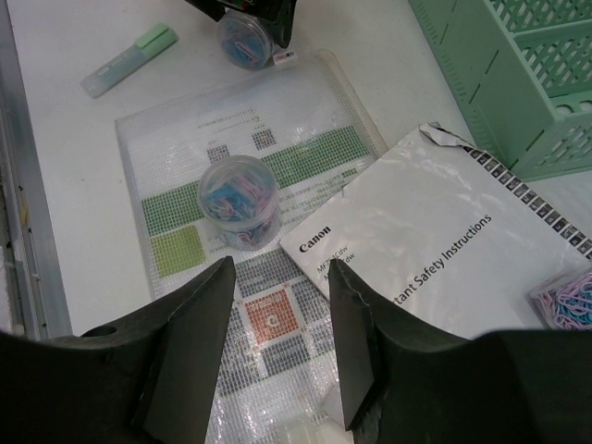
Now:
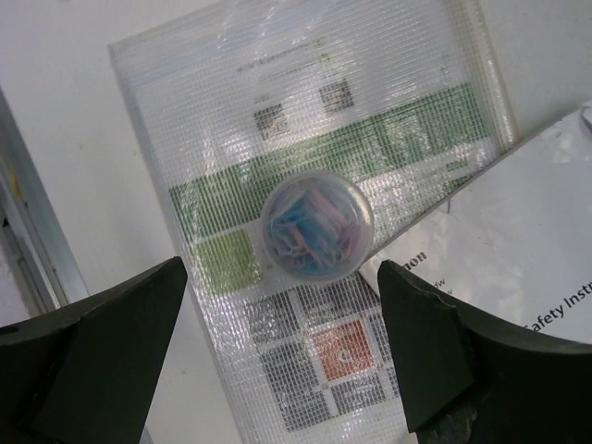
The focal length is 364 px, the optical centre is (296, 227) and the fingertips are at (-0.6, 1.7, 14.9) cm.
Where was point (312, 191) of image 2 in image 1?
[238, 177]
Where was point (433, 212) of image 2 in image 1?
[332, 198]
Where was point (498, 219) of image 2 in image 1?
[379, 199]
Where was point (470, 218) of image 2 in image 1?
[359, 200]
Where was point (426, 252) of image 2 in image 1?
[330, 226]
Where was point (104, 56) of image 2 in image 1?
[111, 126]
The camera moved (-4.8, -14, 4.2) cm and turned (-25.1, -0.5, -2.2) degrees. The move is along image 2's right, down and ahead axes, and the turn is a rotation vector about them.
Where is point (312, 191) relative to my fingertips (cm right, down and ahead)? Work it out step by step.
Same point in image 1: (238, 177)
Lens distortion: small
Corrected for the turn = (238, 177) rotated by (25.1, 0.5, 2.2) degrees = (237, -11)
Disparity in y = -11 − 191 = -202 px
Pixels from centre = -11 − 227 = -238 px
Depth = (focal length × move down − pixels from centre × move ahead) / disparity = (364 × (-14) − (-238) × 4.2) / (-202) = (-5096 − (-999.6)) / (-202) = -4096.4 / (-202) = 20.3 cm
Right of the camera = (x − centre x) × depth / focal length = (312 − 296) × 20.3 / 364 = 0.9 cm
Down from the camera = (y − centre y) × depth / focal length = (191 − 227) × 20.3 / 364 = -2.0 cm
From the fingertips = (right, down, depth) − fingertips = (0.9, -2.0, 20.3) − (-0.6, 1.7, 14.9) = (1.5, -3.7, 5.4) cm
Would closing now pinch that exact spot? no
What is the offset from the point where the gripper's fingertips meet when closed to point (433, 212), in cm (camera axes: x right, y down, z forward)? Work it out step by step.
Same point in image 1: (332, 198)
Lens distortion: small
Corrected for the turn = (332, 198) rotated by (25.1, 0.5, 2.2) degrees = (345, 21)
Disparity in y = 21 − 212 = -191 px
Pixels from centre = 21 − 227 = -206 px
Depth = (focal length × move down − pixels from centre × move ahead) / disparity = (364 × (-14) − (-206) × 4.2) / (-191) = (-5096 − (-865.2)) / (-191) = -4230.8 / (-191) = 22.2 cm
Right of the camera = (x − centre x) × depth / focal length = (433 − 296) × 22.2 / 364 = 8.4 cm
Down from the camera = (y − centre y) × depth / focal length = (212 − 227) × 22.2 / 364 = -0.9 cm
From the fingertips = (right, down, depth) − fingertips = (8.4, -0.9, 22.2) − (-0.6, 1.7, 14.9) = (9.0, -2.6, 7.3) cm
Would closing now pinch that exact spot? no
